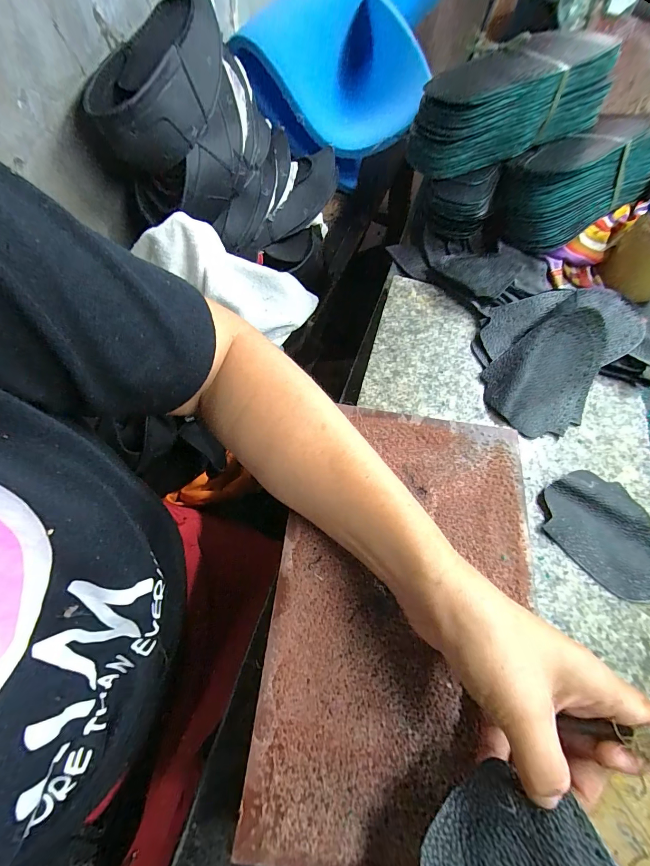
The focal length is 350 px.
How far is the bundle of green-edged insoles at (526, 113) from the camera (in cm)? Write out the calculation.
Endpoints: (408, 136), (617, 58)
Physical span ≈ 26.1 cm
Span in pixels = √((617 - 408)² + (136 - 58)²) = 223 px
Depth = focal length · physical span / span in pixels = 350 · 26.1 / 223 = 41.0 cm
